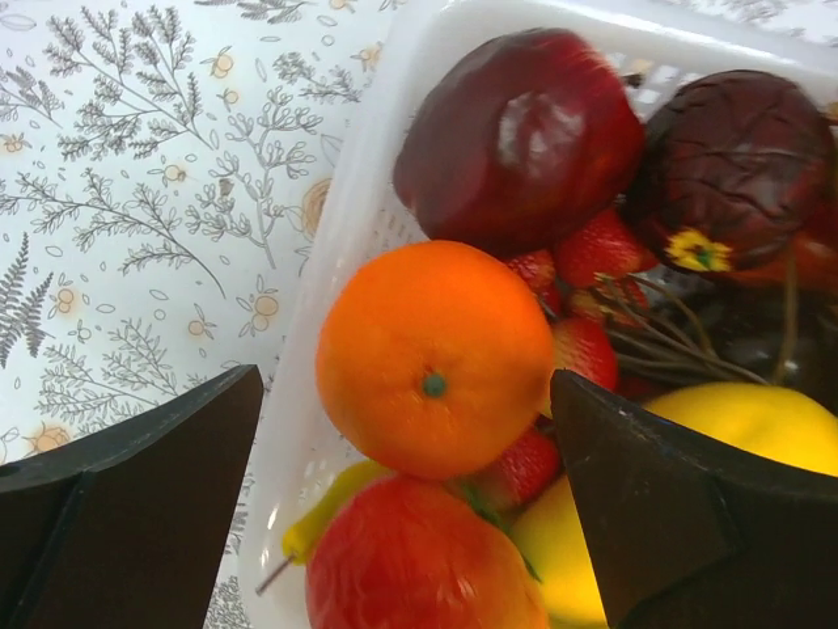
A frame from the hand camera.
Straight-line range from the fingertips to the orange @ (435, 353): 1.7 centimetres.
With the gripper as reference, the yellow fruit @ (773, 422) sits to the right.
